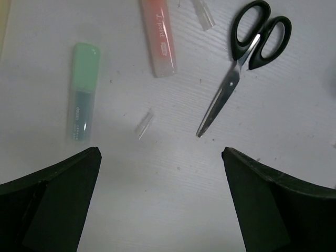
Teleop here, how wide is the green highlighter at (84, 90) so I can set the jaws?
about 28 millimetres
At what distance from the camera does the green highlighter at (84, 90) appear?
about 204 millimetres
How far from the green highlighter at (84, 90) is the orange highlighter at (158, 36)?
about 91 millimetres
How long is the green highlighter at (84, 90), as best you can tell?
about 99 millimetres
Depth estimate for the orange highlighter at (158, 36), please.
about 202 millimetres
